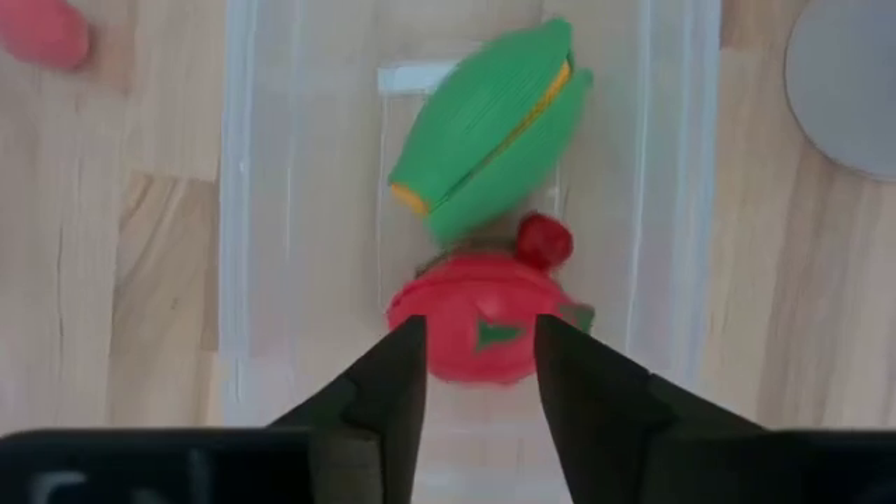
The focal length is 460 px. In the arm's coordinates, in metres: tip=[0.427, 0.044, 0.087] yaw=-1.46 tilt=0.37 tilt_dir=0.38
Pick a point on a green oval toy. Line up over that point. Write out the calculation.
Green oval toy: at (490, 135)
Where the gripper would land: (491, 311)
Error right in the image ≈ -0.001 m
Error up in the image ≈ 0.057 m
Image right, in the arm's axes = (cos(yaw), sin(yaw)) = (cos(-1.46), sin(-1.46)) = (0.111, -0.994)
Image up, in the arm's axes = (-sin(yaw), cos(yaw)) = (0.994, 0.111)
Move = error right · image right + error up · image up = -0.001 · (0.111, -0.994) + 0.057 · (0.994, 0.111) = (0.057, 0.007) m
Target = tip + move = (0.427, 0.044) + (0.057, 0.007) = (0.484, 0.051) m
Length of the move = √(0.057² + 0.007²) = 0.057 m
Already lined up (within 0.02 m)? 0.057 ≥ 0.02, so no
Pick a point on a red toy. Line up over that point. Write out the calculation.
Red toy: at (480, 294)
Where the gripper would land: (491, 311)
Error right in the image ≈ -0.003 m
Error up in the image ≈ 0.005 m
Image right, in the arm's axes = (cos(yaw), sin(yaw)) = (cos(-1.46), sin(-1.46)) = (0.111, -0.994)
Image up, in the arm's axes = (-sin(yaw), cos(yaw)) = (0.994, 0.111)
Move = error right · image right + error up · image up = -0.003 · (0.111, -0.994) + 0.005 · (0.994, 0.111) = (0.005, 0.004) m
Target = tip + move = (0.427, 0.044) + (0.005, 0.004) = (0.432, 0.048) m
Length of the move = √(0.005² + 0.004²) = 0.006 m
Already lined up (within 0.02 m)? 0.006 < 0.02, so yes
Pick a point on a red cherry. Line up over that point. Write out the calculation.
Red cherry: at (542, 233)
Where the gripper would land: (491, 311)
Error right in the image ≈ 0.019 m
Error up in the image ≈ 0.027 m
Image right, in the arm's axes = (cos(yaw), sin(yaw)) = (cos(-1.46), sin(-1.46)) = (0.111, -0.994)
Image up, in the arm's axes = (-sin(yaw), cos(yaw)) = (0.994, 0.111)
Move = error right · image right + error up · image up = 0.019 · (0.111, -0.994) + 0.027 · (0.994, 0.111) = (0.029, -0.016) m
Target = tip + move = (0.427, 0.044) + (0.029, -0.016) = (0.456, 0.028) m
Length of the move = √(0.029² + (-0.016)²) = 0.033 m
Already lined up (within 0.02 m)? 0.033 ≥ 0.02, so no
